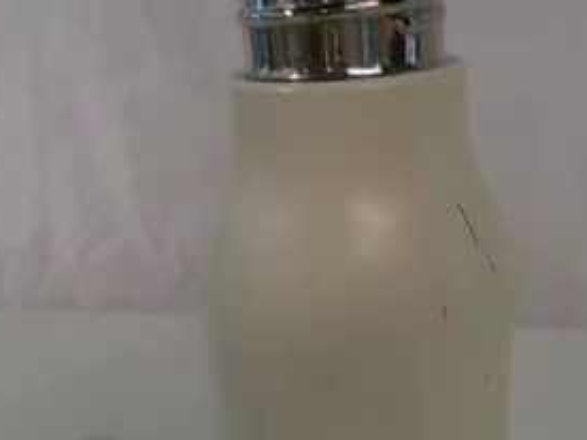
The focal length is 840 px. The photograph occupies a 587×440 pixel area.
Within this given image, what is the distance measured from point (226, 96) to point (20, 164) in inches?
7.20

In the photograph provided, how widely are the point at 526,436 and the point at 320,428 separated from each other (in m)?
0.278

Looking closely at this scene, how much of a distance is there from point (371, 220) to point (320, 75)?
0.029 meters

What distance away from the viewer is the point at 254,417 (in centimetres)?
17.6

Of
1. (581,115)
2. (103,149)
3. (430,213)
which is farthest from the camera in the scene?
(103,149)

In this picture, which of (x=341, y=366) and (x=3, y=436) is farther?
(x=3, y=436)

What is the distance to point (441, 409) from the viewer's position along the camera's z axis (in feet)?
0.544

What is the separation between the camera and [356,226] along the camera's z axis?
0.160 meters

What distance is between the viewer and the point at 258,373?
0.171m

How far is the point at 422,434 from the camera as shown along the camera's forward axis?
6.52 inches

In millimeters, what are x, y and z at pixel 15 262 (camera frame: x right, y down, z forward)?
(-228, 36, 685)

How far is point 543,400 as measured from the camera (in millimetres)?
448

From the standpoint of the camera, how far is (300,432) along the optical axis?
0.553 feet

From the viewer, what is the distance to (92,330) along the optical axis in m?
0.603

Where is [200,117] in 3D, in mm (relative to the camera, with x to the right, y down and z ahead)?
(-65, -70, 600)

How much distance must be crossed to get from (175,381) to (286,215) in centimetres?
36.6

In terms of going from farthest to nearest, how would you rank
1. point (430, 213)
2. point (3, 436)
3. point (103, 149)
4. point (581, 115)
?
point (103, 149) > point (581, 115) > point (3, 436) > point (430, 213)

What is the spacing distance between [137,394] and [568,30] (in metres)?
0.339

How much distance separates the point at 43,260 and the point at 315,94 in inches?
22.08

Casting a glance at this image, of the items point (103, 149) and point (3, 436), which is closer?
point (3, 436)

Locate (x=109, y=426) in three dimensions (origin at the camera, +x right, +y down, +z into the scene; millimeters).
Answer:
(-103, 116, 458)

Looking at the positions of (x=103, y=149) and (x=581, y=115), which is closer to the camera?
(x=581, y=115)

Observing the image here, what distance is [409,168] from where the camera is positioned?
161 mm
